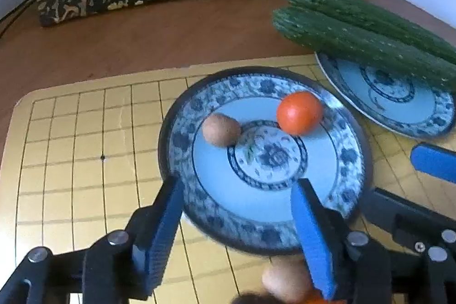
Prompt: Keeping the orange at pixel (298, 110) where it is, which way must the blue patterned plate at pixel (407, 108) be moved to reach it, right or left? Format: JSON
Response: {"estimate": "left"}

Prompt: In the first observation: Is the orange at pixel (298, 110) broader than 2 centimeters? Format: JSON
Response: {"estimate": true}

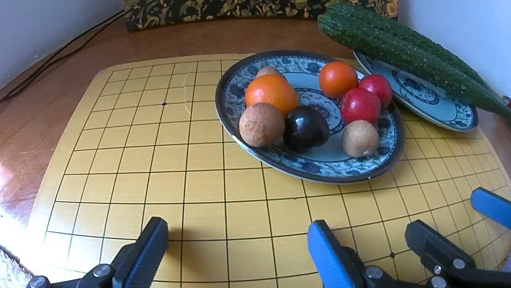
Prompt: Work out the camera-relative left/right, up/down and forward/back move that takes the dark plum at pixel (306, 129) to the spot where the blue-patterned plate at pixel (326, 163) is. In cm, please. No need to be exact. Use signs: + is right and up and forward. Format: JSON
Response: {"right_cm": 2, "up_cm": -2, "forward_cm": 1}

